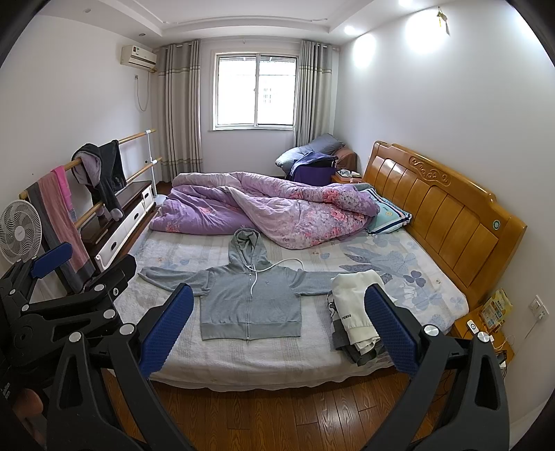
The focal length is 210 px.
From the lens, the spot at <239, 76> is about 9.9 feet away.
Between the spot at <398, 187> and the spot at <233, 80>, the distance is 10.4 feet.
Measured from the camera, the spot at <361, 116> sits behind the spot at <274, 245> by 3.5 feet.
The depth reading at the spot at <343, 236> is 4.9 feet.
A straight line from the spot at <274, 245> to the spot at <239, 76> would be 10.6 feet long.
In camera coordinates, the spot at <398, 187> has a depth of 5.5 feet.
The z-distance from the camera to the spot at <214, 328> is 2.7 feet.
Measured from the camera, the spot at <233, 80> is 10.0 feet away.
